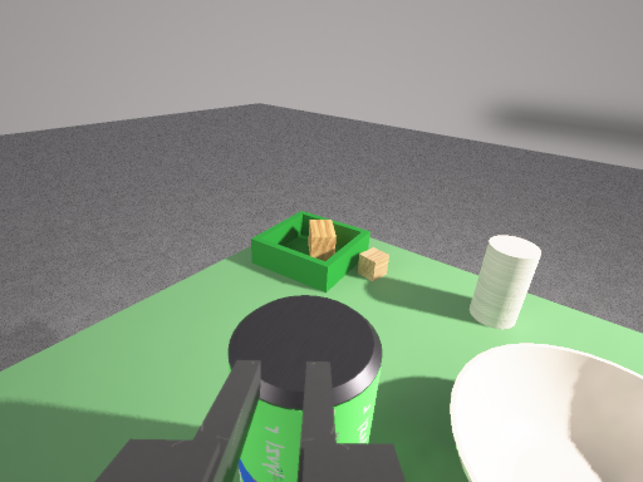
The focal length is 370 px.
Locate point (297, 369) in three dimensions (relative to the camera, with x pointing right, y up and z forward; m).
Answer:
(-0.009, -0.049, 0.143)

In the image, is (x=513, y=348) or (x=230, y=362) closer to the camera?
(x=230, y=362)

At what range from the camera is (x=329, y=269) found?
1.254 feet

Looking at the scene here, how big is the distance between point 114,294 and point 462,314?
1.481m

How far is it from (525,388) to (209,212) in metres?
2.130

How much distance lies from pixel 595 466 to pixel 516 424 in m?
0.048

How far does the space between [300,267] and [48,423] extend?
238mm

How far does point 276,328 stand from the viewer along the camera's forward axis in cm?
16.3

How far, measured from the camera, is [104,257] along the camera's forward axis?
1720 mm

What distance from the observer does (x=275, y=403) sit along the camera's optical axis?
0.133m

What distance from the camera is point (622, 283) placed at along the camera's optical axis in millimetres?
1736

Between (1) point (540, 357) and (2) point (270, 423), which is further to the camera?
(1) point (540, 357)

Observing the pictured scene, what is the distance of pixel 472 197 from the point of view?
8.681ft

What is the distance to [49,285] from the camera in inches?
59.69

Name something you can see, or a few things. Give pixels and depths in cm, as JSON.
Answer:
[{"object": "bowl", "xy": [548, 417], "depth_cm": 25.7}, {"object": "block", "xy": [373, 264], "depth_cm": 40.6}, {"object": "cylinder", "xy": [504, 280], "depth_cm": 33.1}, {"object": "can", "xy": [283, 377], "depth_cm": 13.9}, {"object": "tray", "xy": [303, 264], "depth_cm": 39.4}]

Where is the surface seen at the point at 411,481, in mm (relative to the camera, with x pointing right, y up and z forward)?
(55, -146, 226)

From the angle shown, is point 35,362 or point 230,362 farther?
point 35,362

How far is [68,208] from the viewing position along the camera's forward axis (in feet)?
7.113
